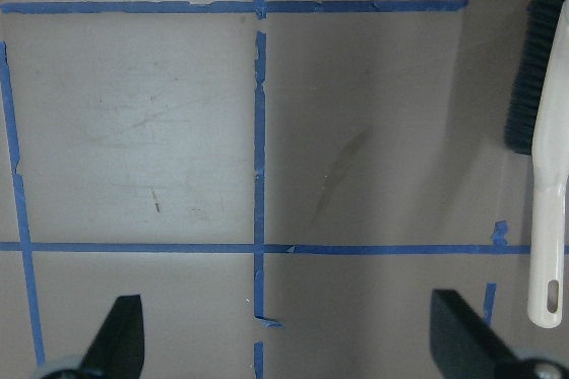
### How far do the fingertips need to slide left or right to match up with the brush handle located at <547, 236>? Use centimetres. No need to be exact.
24 cm right

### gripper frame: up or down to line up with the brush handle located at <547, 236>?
Down

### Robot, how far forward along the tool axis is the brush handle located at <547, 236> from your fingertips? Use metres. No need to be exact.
About 0.23 m

